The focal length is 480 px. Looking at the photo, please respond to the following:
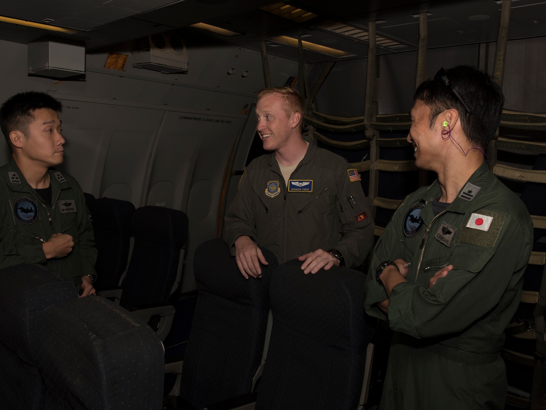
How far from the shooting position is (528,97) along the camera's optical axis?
3.90 meters

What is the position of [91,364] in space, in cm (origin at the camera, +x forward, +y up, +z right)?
(129, -43, -49)

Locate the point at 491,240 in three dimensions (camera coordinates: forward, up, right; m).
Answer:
(1.50, -0.11, 0.68)

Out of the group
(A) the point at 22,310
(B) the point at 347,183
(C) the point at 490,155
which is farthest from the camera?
(C) the point at 490,155

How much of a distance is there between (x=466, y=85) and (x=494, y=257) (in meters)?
0.58

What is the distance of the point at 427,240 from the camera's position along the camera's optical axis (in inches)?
68.3

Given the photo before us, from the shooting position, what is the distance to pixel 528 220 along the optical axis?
1.60m

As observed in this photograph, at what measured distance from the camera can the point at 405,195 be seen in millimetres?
4357

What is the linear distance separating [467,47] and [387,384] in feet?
10.7

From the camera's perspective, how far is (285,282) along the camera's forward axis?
7.06 feet

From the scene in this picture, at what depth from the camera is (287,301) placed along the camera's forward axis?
2.15 metres

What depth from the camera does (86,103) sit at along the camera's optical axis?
4.35 metres

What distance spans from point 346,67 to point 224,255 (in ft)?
10.4

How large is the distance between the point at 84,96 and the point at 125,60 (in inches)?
19.8

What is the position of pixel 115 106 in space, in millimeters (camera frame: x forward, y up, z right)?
(4572, 949, -1519)

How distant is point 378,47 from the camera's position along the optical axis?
14.2 ft

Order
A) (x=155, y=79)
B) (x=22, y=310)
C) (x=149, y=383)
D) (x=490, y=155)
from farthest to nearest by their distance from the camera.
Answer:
(x=155, y=79), (x=490, y=155), (x=22, y=310), (x=149, y=383)

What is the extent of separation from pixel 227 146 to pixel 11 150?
316cm

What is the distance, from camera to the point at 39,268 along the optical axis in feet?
6.04

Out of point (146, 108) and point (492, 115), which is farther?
point (146, 108)

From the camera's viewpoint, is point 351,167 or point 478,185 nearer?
point 478,185

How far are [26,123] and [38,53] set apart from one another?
3.35 feet

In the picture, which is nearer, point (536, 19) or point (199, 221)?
point (536, 19)
